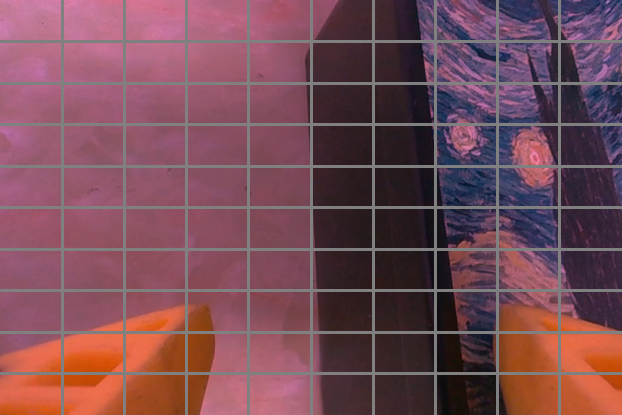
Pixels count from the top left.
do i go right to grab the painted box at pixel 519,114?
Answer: Yes.
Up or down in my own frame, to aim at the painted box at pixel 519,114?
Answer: up
